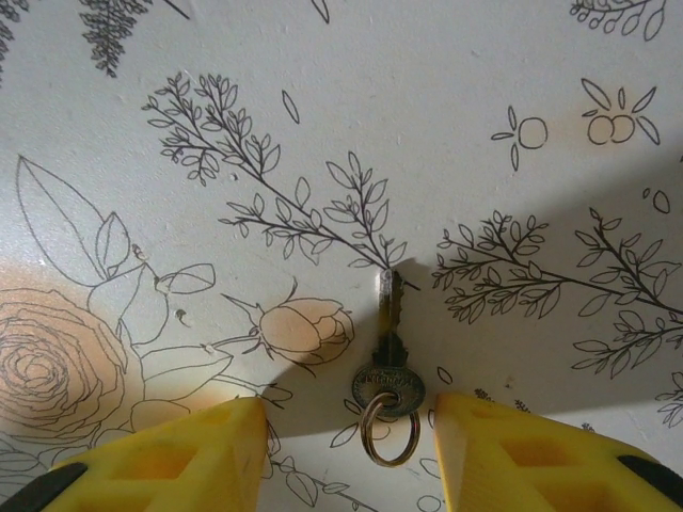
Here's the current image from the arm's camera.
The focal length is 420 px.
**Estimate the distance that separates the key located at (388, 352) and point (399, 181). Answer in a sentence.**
Going straight from the key located at (388, 352) to point (399, 181) covers 3.6 cm.

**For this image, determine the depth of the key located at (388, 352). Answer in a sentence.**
From where the picture was taken, the key located at (388, 352) is about 8.8 cm away.

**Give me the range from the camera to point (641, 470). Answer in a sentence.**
The camera sees point (641, 470) at a depth of 6.0 cm.

